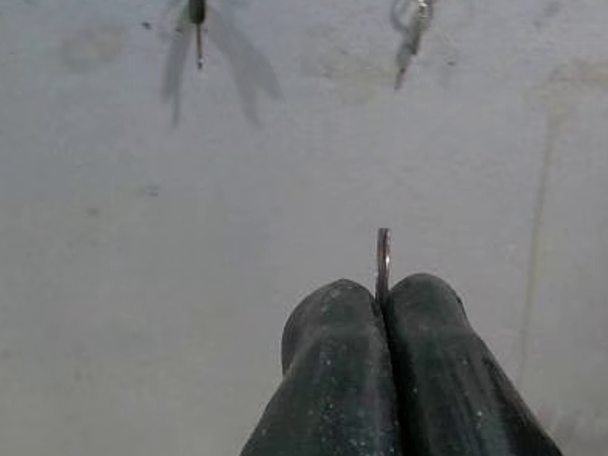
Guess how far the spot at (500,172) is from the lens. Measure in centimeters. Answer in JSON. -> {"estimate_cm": 75.2}
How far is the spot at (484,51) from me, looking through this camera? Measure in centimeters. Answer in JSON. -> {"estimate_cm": 69.9}
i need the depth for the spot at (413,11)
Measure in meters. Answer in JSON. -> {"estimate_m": 0.685}
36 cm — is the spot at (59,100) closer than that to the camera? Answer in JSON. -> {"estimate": false}
